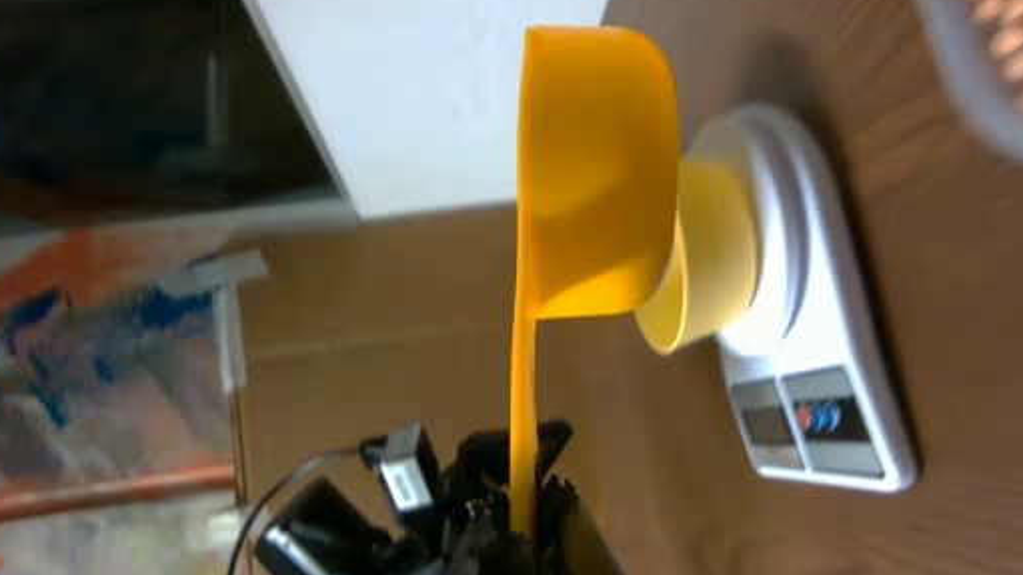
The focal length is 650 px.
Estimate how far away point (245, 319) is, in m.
1.156
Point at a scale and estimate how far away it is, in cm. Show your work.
Pixel: (803, 361)
Edges: (732, 112), (839, 486)
Size in the image = √((839 − 732)² + (486 − 112)²) = 389 px
True size ≈ 21.2 cm
Distance = focal length × true size ÷ size in the image = 650 × 21.2 ÷ 389 = 35.4 cm
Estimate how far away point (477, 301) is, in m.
1.191
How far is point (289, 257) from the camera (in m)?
1.186
